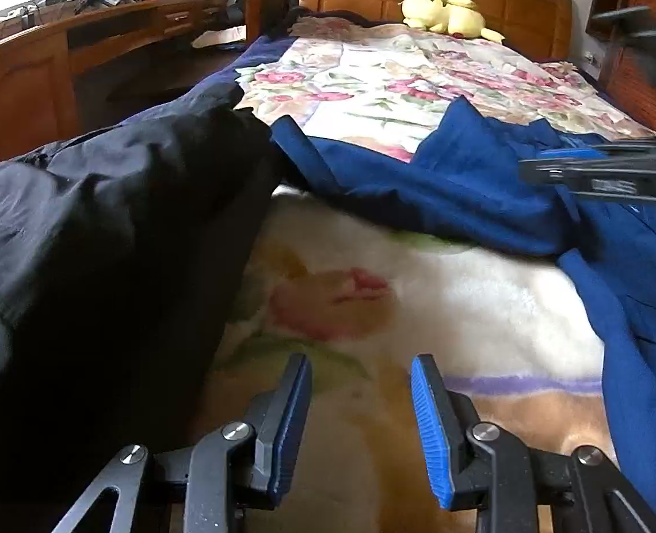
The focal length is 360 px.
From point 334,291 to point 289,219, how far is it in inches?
3.42

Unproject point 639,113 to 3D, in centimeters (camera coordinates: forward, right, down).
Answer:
(95.3, 127.5, -67.2)

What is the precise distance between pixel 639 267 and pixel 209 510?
36.2 cm

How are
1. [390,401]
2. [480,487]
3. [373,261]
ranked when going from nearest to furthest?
[480,487]
[390,401]
[373,261]

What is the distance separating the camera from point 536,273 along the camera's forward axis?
0.24 meters

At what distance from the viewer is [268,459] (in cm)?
6.9

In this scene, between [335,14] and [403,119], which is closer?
[403,119]

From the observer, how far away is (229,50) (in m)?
1.17

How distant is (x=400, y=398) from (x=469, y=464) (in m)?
0.10

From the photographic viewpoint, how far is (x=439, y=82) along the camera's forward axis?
70.6 cm

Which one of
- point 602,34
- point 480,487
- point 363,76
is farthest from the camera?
point 602,34

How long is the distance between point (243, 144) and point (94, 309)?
12.3 cm

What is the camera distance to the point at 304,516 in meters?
0.11

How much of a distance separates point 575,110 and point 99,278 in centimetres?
102.2

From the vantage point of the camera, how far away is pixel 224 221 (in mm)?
189

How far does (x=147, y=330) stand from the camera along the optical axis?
0.12m

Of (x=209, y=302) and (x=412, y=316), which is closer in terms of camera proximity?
(x=209, y=302)

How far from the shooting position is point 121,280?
0.334 feet

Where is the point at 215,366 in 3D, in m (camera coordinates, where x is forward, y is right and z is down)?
(0.173, -0.059, 0.051)

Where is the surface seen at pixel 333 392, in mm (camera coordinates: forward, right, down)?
(161, 2, 59)

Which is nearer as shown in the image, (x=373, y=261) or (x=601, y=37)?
(x=373, y=261)

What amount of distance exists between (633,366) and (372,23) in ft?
5.22

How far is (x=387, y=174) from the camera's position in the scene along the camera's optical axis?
0.27 metres
